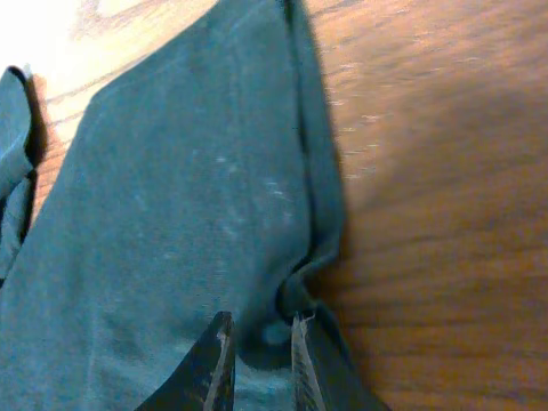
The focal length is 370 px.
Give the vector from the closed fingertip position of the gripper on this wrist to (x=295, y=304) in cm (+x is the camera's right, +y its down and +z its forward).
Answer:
(0.9, -0.7, 0.9)

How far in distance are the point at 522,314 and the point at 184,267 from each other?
0.317 feet

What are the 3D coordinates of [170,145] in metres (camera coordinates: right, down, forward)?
(-0.037, -0.022, 0.132)

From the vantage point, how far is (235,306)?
113mm

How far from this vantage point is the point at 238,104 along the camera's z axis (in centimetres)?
11.7

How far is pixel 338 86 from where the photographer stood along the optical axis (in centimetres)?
10.6

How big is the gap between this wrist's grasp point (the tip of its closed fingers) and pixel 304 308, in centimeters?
1.5

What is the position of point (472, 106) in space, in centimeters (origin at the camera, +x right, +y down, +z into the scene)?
(4.7, -2.3, 8.9)

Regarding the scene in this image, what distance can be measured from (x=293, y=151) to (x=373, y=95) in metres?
0.026

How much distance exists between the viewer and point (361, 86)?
10.3 centimetres

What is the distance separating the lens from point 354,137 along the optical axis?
0.102 m

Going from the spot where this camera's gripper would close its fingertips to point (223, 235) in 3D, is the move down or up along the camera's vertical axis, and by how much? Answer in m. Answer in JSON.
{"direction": "up", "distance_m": 0.025}

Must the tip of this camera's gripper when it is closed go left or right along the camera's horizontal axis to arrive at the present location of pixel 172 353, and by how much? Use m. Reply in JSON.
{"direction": "left", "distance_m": 0.032}

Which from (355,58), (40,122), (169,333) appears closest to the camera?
(355,58)

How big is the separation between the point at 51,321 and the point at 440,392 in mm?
170

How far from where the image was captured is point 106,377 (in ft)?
0.490

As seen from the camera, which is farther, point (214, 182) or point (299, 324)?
point (214, 182)

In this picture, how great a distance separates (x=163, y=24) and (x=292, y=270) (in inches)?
4.34

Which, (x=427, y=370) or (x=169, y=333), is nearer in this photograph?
(x=427, y=370)

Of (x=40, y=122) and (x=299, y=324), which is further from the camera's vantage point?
(x=40, y=122)

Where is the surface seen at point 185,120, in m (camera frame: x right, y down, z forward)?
(-0.031, -0.030, 0.129)

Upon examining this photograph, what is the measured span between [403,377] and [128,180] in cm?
11.6

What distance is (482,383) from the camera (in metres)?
0.084

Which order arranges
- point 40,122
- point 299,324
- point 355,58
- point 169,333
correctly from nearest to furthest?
point 299,324 → point 355,58 → point 169,333 → point 40,122

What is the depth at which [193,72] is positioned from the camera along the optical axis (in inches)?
5.08

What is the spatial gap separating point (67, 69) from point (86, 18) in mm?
25

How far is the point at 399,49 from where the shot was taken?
0.098 m
